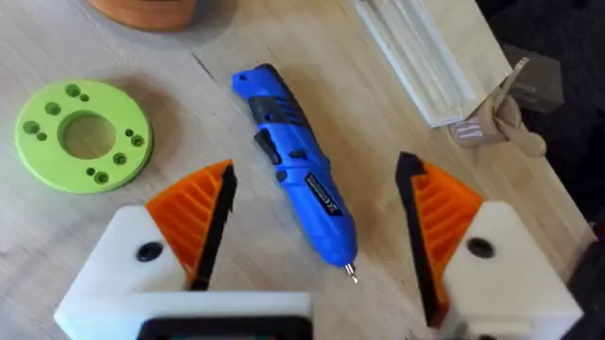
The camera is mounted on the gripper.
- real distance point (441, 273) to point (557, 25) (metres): 2.588
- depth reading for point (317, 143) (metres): 0.333
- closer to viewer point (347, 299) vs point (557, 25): point (347, 299)
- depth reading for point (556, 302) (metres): 0.096
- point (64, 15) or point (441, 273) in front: point (441, 273)
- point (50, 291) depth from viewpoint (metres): 0.260
